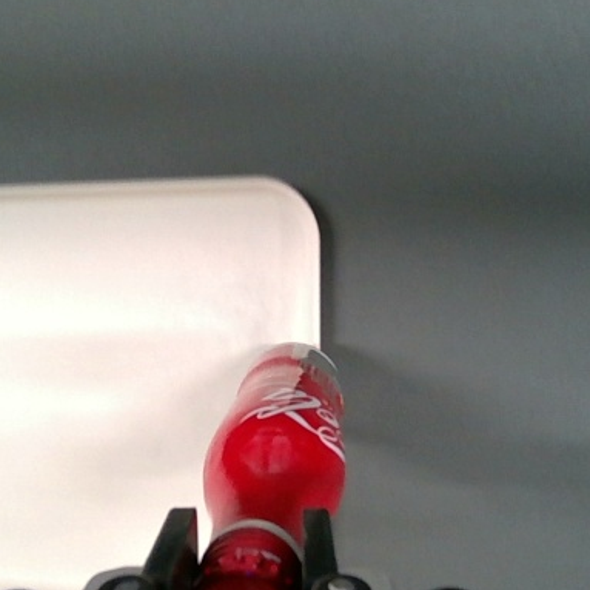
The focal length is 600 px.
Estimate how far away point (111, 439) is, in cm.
37.4
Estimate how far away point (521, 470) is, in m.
0.343
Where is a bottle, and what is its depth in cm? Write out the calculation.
Pixel: (279, 444)
Endpoints: (204, 497), (338, 506)
Size in the image = sqrt((338 - 204)^2 + (506 - 497)^2) = 134 px
Physical size ≈ 4.2 cm
Depth = focal length * physical size / size in the image = 600 * 4.2 / 134 = 18.8 cm
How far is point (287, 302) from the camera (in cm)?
34.7
